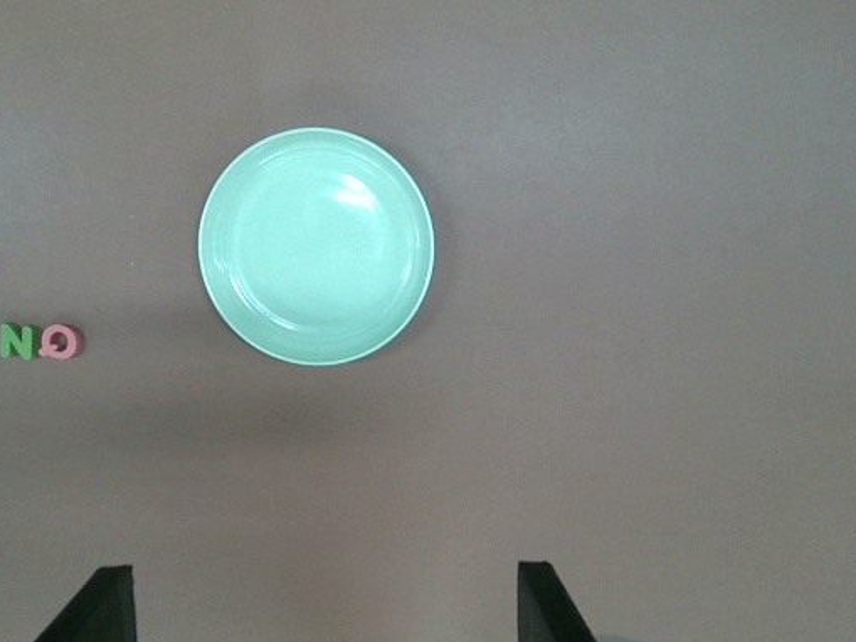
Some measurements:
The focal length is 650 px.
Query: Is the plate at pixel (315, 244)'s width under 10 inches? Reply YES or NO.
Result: YES.
